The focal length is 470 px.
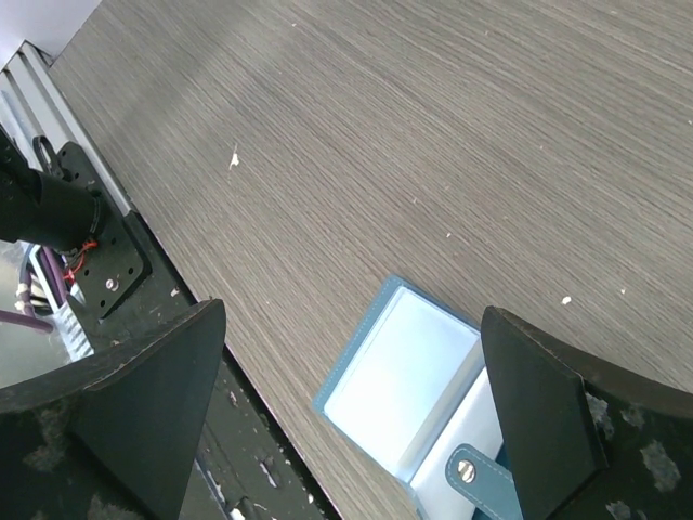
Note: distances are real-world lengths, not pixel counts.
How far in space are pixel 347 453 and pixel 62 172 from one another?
38.8 centimetres

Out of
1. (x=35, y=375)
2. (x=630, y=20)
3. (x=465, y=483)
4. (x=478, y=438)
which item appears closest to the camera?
(x=465, y=483)

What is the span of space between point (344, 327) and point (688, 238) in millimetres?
206

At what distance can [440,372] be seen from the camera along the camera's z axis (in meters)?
0.271

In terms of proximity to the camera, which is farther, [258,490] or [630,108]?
[258,490]

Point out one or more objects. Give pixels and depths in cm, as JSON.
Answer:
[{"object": "light-blue card holder", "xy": [400, 374], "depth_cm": 28.0}, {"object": "table", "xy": [546, 130], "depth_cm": 28.8}]

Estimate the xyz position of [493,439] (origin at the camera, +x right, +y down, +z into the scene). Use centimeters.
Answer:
(7.9, 9.7, 24.9)

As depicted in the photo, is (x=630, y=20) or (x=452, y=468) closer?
(x=452, y=468)

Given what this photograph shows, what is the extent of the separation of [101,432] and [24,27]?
0.692m

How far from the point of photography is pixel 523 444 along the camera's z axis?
0.362 feet

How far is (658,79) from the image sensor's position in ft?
0.873

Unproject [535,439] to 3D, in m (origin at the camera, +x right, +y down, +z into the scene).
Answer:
(0.042, 0.040, 0.103)

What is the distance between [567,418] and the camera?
0.286 ft

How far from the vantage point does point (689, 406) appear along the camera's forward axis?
2.61 inches

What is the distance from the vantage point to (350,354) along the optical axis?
0.997 ft

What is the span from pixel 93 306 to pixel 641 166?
43.1 cm

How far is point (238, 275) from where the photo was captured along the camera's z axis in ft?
1.202

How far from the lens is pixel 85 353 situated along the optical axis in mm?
416
